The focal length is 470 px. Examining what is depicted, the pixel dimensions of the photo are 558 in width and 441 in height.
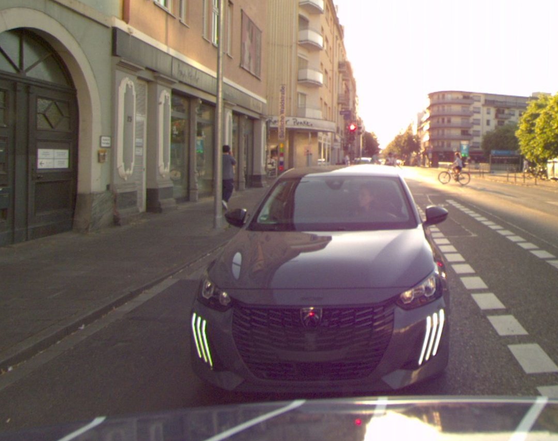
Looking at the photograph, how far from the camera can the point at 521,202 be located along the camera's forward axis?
49.3ft

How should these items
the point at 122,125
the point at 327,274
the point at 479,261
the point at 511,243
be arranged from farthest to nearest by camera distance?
the point at 122,125, the point at 511,243, the point at 479,261, the point at 327,274

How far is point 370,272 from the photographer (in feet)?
10.2

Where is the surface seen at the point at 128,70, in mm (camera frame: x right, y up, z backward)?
(-2843, 3010, -9941)

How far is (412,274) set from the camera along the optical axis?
3064 millimetres

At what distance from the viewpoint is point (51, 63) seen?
8.53 metres

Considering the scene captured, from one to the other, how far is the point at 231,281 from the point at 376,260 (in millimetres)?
987

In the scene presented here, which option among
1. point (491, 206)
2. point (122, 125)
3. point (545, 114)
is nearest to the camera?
point (122, 125)

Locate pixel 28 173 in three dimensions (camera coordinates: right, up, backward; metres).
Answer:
(-3.71, 0.79, -8.31)

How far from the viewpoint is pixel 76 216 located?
9.37 metres

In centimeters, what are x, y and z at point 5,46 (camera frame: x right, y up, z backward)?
(-382, 257, -765)

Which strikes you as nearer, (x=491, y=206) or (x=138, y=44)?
(x=138, y=44)

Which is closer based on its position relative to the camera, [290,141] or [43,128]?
[43,128]

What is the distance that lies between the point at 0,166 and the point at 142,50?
12.9 feet

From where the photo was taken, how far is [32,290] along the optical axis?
6268 millimetres

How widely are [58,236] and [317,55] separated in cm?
3378

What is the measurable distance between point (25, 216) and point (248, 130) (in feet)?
44.5

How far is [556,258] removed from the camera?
22.2 feet

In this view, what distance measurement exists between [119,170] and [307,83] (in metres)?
29.8

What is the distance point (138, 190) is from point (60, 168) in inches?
97.8

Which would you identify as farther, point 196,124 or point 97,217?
point 196,124

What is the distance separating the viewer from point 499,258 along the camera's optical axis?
7.04 metres

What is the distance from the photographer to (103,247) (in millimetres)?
8940
